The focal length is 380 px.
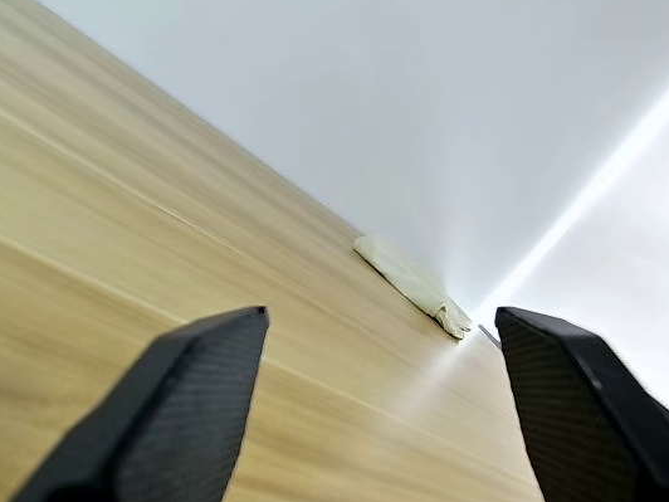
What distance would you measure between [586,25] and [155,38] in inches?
26.90

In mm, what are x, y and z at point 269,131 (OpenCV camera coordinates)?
(-100, -184, 619)

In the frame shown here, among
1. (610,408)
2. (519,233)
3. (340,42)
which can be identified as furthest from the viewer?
(519,233)

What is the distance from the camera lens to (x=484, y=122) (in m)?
0.701

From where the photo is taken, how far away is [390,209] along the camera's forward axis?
0.722m

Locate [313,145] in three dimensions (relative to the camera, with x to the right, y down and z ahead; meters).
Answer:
(-0.033, -0.170, 0.641)

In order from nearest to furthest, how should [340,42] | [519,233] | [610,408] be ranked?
[610,408], [340,42], [519,233]

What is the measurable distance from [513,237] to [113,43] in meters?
0.756

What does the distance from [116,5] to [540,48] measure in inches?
25.15

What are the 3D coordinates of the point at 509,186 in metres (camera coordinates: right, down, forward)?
(0.347, -0.126, 0.764)

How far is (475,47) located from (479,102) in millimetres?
85

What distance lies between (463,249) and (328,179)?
325 mm

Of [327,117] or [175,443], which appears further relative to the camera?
[327,117]

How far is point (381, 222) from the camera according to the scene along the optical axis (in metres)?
0.728

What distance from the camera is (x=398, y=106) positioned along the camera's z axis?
0.648 metres

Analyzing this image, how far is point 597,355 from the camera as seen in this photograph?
6.4 centimetres

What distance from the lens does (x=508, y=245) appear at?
807mm

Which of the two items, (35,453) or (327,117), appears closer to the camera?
(35,453)

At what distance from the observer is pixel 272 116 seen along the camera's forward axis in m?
0.610

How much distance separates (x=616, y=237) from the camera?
2.426 ft

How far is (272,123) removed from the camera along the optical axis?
0.615 metres

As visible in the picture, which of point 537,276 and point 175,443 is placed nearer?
point 175,443

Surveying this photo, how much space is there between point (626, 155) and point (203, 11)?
2.667ft
